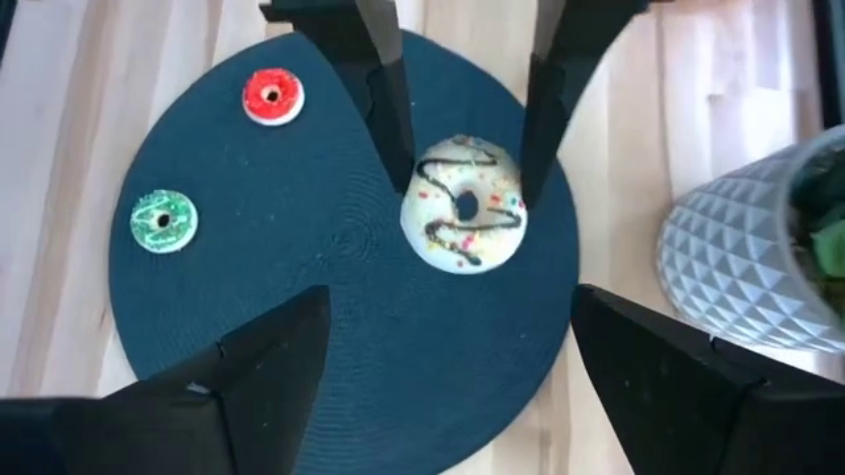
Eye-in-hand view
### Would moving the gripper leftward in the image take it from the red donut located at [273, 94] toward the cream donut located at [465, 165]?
no

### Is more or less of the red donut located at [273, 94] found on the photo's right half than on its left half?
less

